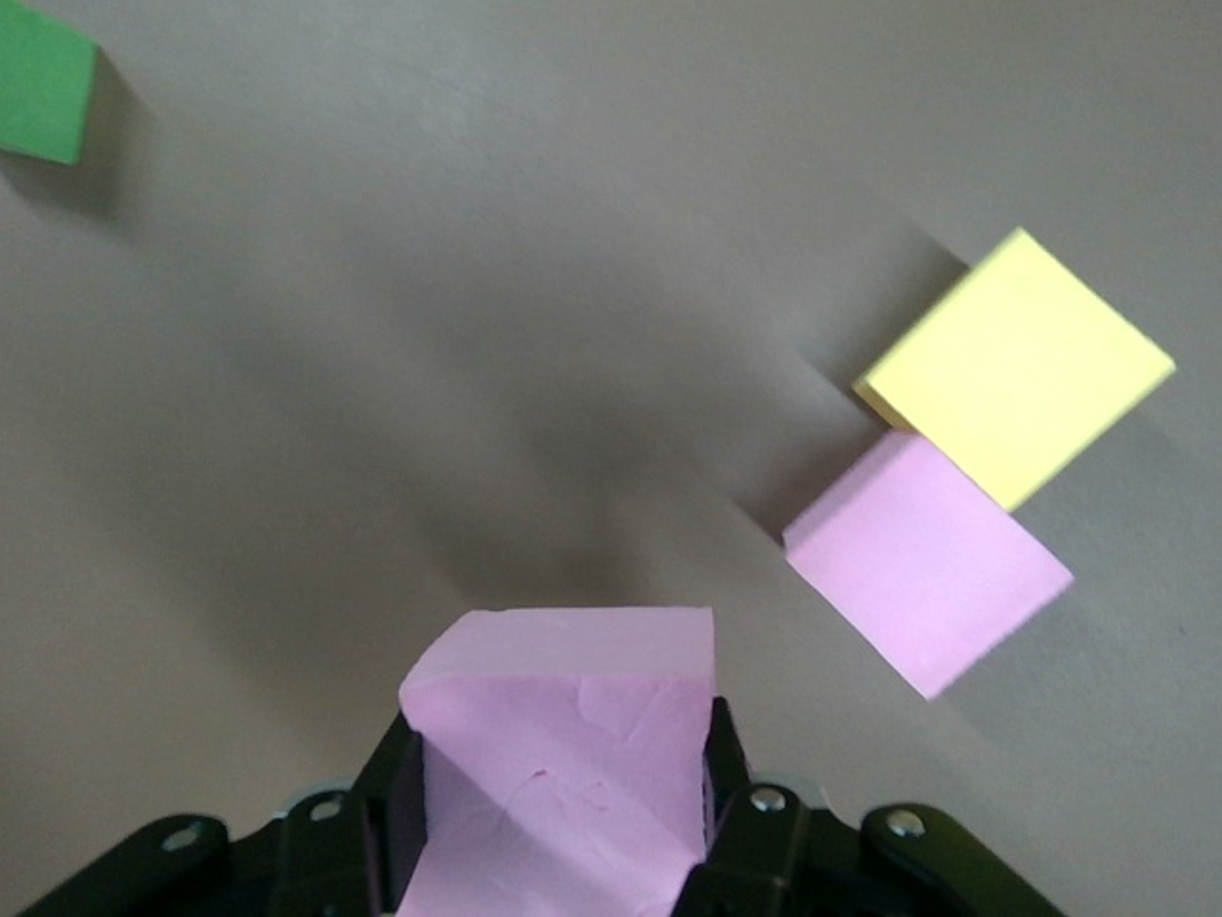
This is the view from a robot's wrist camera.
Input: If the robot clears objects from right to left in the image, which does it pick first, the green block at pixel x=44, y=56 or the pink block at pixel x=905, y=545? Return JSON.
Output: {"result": "the pink block"}
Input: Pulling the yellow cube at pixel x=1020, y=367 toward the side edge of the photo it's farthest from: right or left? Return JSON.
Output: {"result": "left"}
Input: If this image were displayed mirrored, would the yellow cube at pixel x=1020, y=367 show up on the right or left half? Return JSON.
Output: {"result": "left"}
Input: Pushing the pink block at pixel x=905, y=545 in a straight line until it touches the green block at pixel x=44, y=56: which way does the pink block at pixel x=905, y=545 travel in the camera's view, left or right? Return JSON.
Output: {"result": "left"}
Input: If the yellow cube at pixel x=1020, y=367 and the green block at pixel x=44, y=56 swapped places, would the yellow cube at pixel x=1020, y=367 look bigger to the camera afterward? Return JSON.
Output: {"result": "no"}
